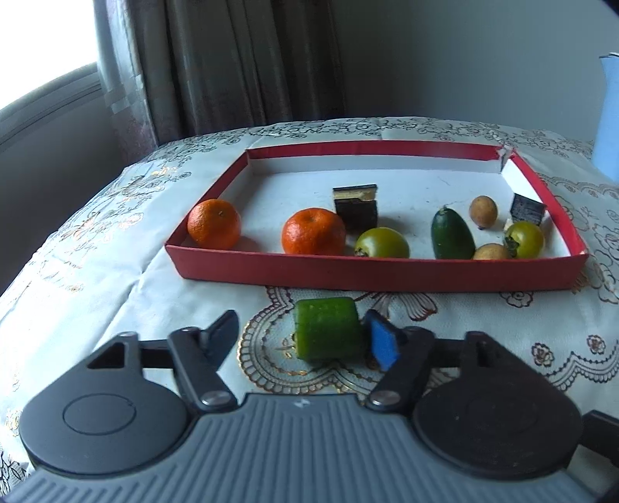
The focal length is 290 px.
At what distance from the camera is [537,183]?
205 mm

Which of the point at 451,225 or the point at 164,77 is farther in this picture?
the point at 164,77

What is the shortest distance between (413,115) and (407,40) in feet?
1.025

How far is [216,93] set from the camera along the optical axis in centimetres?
67.2

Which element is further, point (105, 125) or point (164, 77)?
point (105, 125)

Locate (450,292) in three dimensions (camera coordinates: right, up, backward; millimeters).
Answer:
(97, -30, -169)

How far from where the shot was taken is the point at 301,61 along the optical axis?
93.8 centimetres

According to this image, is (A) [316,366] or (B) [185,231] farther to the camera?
(B) [185,231]

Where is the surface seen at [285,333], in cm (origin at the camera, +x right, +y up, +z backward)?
(-1.0, -5.3, -16.9)

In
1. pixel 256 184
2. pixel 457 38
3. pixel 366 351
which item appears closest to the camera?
pixel 366 351

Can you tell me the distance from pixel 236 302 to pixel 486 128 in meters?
0.525

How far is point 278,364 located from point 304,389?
0.022 m

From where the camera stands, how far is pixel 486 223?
204mm

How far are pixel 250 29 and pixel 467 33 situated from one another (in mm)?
751

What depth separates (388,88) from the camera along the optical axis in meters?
1.003

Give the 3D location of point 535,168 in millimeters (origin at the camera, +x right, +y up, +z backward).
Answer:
(317, 105, -286)

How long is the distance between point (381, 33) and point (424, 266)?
113.0cm

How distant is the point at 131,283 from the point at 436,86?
113.1 centimetres

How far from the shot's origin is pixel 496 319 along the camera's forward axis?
14.7 centimetres

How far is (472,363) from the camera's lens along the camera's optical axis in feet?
0.232

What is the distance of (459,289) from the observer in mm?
164

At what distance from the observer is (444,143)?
0.281 metres

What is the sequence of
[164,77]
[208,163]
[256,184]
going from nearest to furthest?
1. [256,184]
2. [208,163]
3. [164,77]
